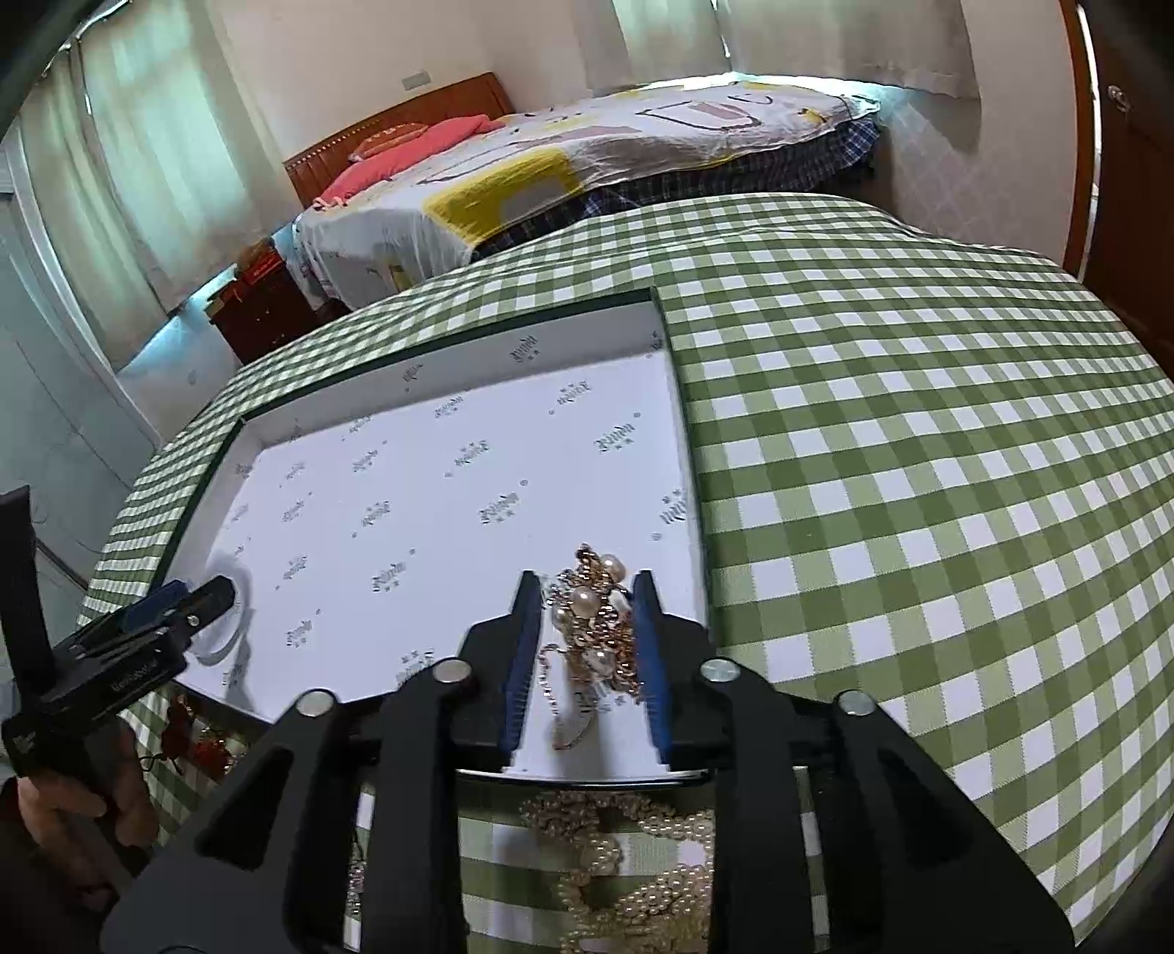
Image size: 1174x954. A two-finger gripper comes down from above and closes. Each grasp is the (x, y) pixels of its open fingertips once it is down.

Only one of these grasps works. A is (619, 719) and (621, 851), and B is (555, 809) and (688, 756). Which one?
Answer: A

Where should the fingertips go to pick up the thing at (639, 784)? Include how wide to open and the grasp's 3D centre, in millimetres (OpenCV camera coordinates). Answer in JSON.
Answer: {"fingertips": [[611, 826], [613, 743]], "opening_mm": 26, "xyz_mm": [7, 86, 104]}

